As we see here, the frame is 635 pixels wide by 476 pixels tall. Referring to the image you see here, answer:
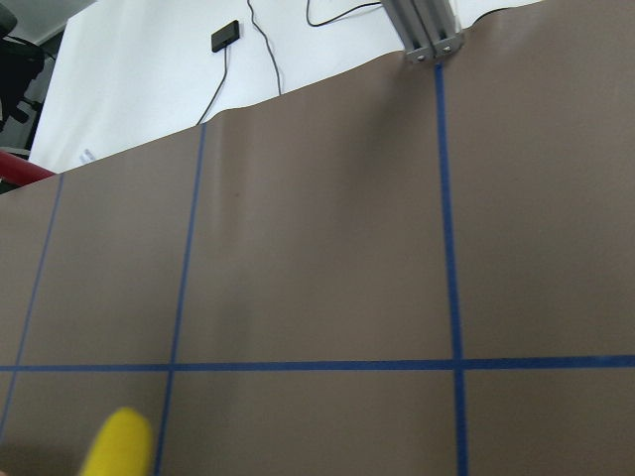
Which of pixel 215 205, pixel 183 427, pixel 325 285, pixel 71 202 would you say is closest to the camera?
pixel 325 285

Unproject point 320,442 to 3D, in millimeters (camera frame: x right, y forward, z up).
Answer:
(3, 485, -219)

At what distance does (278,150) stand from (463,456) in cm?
43.8

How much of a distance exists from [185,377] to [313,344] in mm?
197

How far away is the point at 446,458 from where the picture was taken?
0.417 m

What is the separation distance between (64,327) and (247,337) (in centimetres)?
38.0

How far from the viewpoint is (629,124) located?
1.423ft

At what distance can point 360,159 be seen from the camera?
1.869 ft

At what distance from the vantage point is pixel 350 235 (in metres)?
0.541

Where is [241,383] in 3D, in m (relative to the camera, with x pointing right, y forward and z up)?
(-0.092, 0.553, -0.178)

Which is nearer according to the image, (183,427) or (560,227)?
(560,227)

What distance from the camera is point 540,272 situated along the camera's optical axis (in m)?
0.426

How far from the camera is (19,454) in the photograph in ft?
2.353

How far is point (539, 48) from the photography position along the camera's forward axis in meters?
0.491

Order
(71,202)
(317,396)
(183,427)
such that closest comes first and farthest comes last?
(317,396), (183,427), (71,202)

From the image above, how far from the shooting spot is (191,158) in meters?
0.732

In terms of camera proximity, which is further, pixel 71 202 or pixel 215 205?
pixel 71 202

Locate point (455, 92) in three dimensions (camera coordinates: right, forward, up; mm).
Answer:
(158, 524, 165)

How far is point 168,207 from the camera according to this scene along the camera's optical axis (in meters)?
0.740

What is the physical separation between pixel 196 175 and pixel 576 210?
1.701 ft

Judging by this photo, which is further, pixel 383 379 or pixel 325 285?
pixel 325 285

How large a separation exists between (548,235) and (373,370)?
0.716 ft
